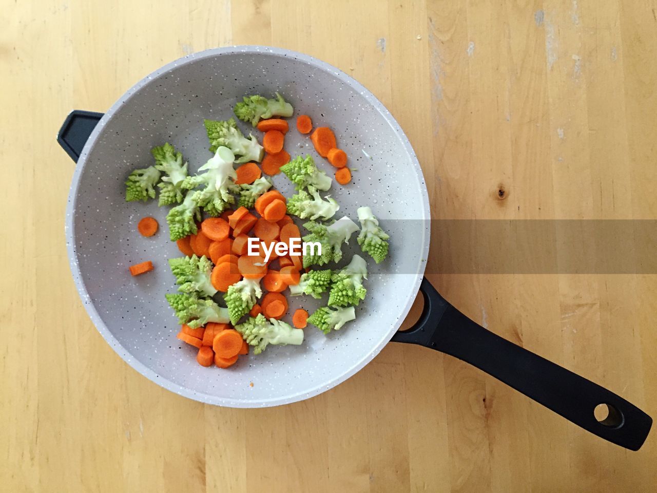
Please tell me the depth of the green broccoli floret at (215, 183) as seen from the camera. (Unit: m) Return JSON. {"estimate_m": 0.479}
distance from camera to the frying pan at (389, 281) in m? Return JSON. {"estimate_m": 0.492}
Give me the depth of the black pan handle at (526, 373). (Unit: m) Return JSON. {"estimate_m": 0.446}
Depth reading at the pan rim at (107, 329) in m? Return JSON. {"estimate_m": 0.448}
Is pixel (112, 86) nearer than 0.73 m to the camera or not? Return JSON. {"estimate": true}
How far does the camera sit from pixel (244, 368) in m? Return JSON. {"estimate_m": 0.495}
